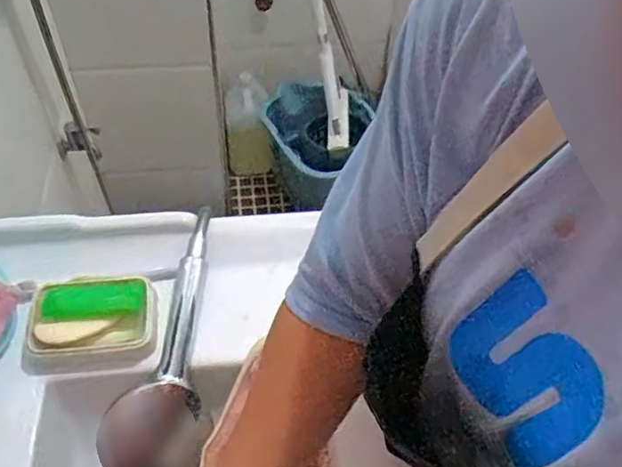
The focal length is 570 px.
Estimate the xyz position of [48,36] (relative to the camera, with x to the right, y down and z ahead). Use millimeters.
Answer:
(-446, -336, 944)

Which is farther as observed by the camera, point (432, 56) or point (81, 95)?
point (81, 95)

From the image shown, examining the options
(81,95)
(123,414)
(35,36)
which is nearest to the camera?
(123,414)

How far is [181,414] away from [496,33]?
0.450m

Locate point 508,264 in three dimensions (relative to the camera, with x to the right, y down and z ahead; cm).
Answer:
(8.7, 1.4, 25.9)

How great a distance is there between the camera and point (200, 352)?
22.45 inches

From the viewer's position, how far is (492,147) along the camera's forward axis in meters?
0.267

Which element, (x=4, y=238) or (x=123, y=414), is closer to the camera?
(x=123, y=414)

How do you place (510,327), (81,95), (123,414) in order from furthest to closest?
(81,95) → (123,414) → (510,327)

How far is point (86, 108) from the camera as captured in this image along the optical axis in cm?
121.9

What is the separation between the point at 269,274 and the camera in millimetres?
630

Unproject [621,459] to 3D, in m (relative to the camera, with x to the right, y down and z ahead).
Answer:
(0.116, 0.085, 0.219)

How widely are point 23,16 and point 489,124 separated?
2.746ft

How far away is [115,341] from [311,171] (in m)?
1.066

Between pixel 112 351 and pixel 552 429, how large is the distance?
43.0 centimetres

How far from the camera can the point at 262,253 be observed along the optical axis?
2.091 ft

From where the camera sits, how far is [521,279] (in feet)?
0.843

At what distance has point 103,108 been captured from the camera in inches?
50.47

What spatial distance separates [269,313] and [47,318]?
224mm

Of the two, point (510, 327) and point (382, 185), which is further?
point (382, 185)

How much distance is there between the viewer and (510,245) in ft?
0.838

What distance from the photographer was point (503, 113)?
25.8 cm

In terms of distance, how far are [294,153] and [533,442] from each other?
1.360 m
